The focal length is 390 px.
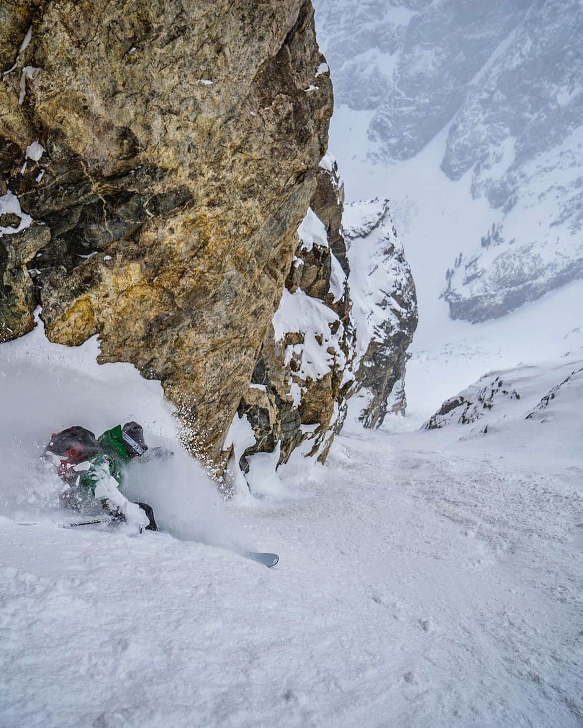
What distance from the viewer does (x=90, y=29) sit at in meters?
6.39

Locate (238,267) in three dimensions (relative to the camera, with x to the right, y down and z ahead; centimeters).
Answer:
(-121, -220, 898)

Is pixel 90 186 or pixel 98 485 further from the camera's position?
pixel 90 186

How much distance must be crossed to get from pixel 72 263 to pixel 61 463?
3904 mm

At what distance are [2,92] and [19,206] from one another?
1732 mm

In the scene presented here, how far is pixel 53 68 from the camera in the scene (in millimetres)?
6336

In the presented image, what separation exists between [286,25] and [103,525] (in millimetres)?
9669

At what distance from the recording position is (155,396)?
866 cm

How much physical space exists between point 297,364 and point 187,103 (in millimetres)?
8984

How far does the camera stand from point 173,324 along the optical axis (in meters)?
8.62

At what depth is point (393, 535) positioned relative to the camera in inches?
328

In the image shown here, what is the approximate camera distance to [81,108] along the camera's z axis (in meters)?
6.61

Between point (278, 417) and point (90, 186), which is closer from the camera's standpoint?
point (90, 186)

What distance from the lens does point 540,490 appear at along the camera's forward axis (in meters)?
11.4

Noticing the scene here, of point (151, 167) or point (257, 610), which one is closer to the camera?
point (257, 610)

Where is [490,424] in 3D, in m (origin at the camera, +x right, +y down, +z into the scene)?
(12.68, 3.85, 25.02)

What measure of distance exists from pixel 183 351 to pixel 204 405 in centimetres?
150

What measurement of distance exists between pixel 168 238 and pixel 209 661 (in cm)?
724

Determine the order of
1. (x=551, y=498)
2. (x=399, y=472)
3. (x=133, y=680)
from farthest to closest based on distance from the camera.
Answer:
(x=399, y=472), (x=551, y=498), (x=133, y=680)

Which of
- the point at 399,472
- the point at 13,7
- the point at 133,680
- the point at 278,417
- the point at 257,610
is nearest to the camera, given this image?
the point at 133,680

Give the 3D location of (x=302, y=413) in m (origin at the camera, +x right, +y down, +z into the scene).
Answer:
(0.40, 1.89, 14.95)

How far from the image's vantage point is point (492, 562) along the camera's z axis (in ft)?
23.3

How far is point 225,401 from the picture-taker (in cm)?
1025
